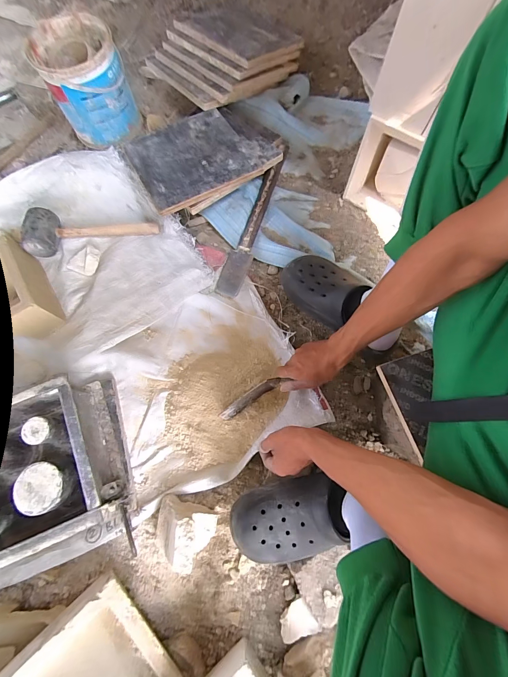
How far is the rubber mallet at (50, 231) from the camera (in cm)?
67.7
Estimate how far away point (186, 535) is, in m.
0.47
